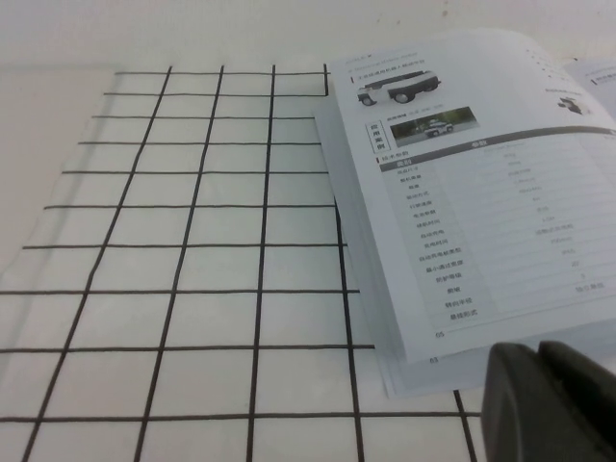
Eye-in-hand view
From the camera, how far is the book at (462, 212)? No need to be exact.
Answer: 312mm
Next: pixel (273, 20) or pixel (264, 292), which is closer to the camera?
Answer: Pixel (264, 292)
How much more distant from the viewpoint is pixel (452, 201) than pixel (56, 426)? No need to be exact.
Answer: 60mm
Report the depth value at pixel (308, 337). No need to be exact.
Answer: 295mm
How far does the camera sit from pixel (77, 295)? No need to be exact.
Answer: 315mm
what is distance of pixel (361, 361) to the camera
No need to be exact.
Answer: 284mm
